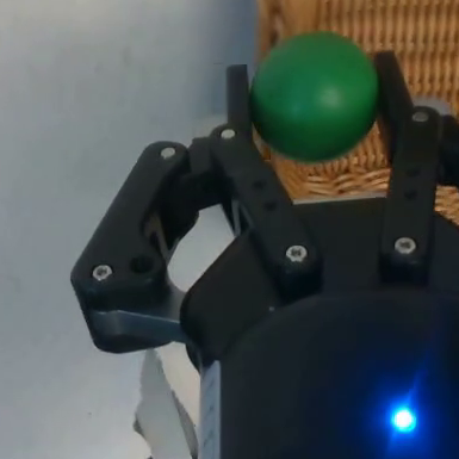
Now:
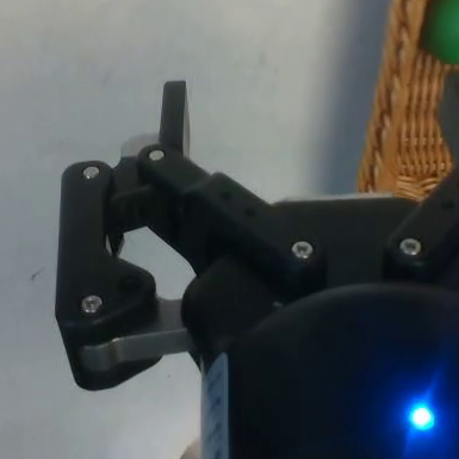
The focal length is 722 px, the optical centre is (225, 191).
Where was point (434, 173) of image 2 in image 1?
[347, 169]
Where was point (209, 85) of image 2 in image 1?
[66, 98]
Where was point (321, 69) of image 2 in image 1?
[195, 66]
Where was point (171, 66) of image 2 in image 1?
[15, 81]
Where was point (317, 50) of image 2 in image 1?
[187, 45]
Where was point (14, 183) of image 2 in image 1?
out of view
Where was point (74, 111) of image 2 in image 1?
out of view
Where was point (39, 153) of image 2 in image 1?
out of view
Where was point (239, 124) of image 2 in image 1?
[111, 138]
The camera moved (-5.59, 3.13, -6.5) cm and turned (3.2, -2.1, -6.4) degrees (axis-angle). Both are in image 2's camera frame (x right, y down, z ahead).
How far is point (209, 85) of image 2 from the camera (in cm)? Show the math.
Same point in image 1: (66, 98)
Lens distortion: small
Corrected for the turn = (66, 98) rotated by (-3.2, 2.1, 6.4) degrees = (103, 124)
Shift in x = 103 - 209 = -106 px
Pixels from centre = 103 - 225 = -122 px
Depth = (focal length * move right - pixels from centre * move ahead) / shift = (722 * (-5.59) - (-122) * (-6.5)) / (-106) = (-4035.98 - 793) / (-106) = -4828.98 / (-106) = 45.6 cm
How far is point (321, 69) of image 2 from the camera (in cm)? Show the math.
Same point in image 1: (195, 66)
Lens distortion: small
Corrected for the turn = (195, 66) rotated by (-3.2, 2.1, 6.4) degrees = (233, 106)
Shift in x = 233 - 321 = -88 px
Pixels from centre = 233 - 225 = 8 px
Depth = (focal length * move right - pixels from centre * move ahead) / shift = (722 * (-5.59) - 8 * (-6.5)) / (-88) = (-4035.98 - (-52)) / (-88) = -3983.98 / (-88) = 45.3 cm
